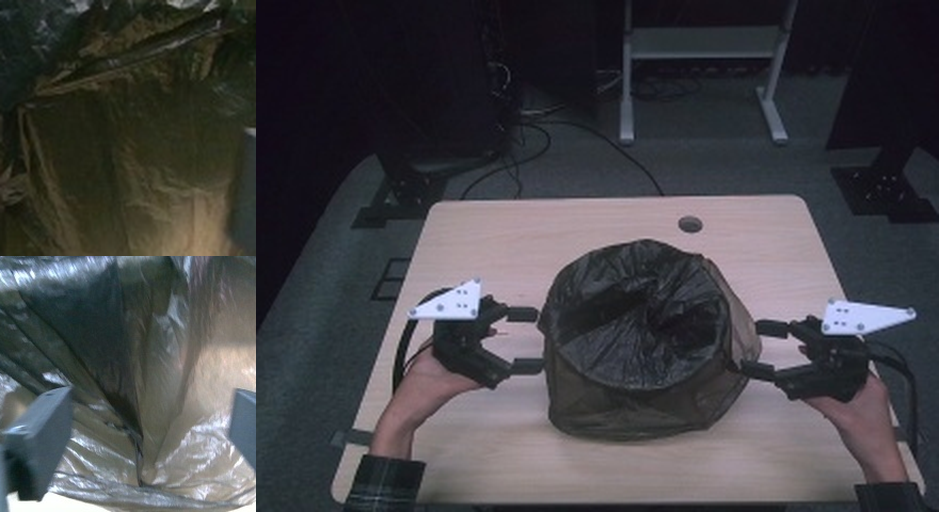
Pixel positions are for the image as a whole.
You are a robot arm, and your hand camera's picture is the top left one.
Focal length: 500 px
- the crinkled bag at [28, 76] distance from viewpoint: 0.100 m.
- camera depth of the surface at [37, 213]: 0.114 m.
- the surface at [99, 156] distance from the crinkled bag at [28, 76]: 0.032 m.
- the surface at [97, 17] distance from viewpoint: 0.107 m.
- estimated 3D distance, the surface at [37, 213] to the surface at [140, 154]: 0.029 m.
